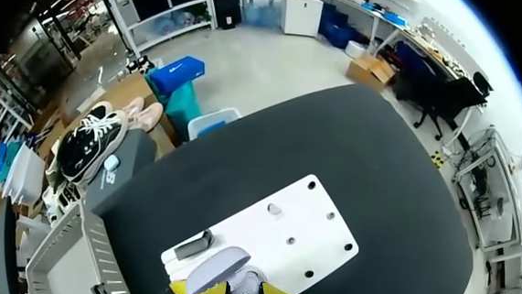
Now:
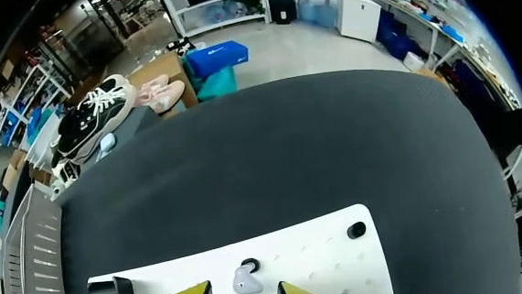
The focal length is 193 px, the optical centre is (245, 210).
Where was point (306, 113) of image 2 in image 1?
[277, 132]
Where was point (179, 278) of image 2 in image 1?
[236, 225]
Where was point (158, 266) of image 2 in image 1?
[221, 223]
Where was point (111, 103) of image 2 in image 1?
[109, 129]
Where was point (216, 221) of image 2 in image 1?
[246, 193]
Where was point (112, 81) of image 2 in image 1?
[102, 108]
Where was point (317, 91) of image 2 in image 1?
[281, 117]
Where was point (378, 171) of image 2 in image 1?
[318, 157]
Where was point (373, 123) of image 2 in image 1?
[313, 132]
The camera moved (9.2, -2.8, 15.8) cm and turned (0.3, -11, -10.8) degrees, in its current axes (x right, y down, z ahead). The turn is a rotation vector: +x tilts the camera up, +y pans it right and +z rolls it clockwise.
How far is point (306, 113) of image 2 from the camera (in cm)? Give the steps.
Match in image 1: (277, 132)
Lens distortion: too large to triangulate
Depth by eye ≈ 17.6 cm
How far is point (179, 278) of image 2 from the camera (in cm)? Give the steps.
Match in image 1: (236, 225)
Lens distortion: too large to triangulate
Depth by eye ≈ 14.4 cm
